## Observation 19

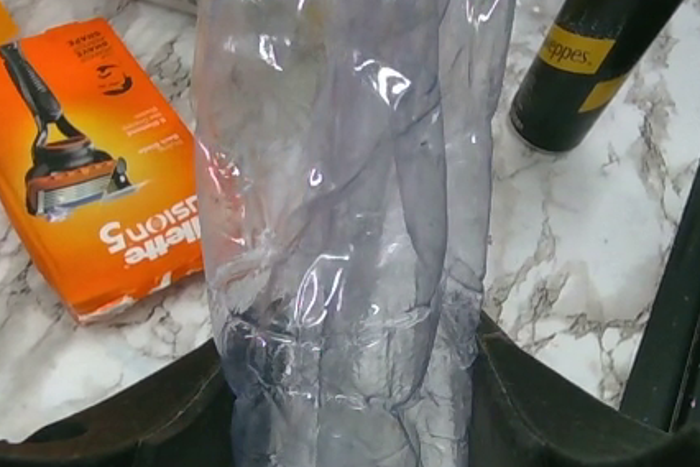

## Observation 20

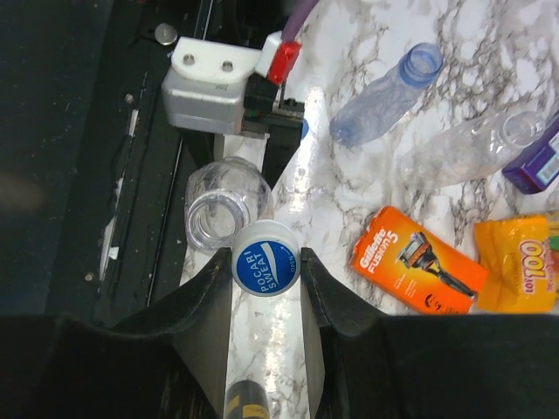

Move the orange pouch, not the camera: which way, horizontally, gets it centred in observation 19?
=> Right
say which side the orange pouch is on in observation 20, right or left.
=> Right
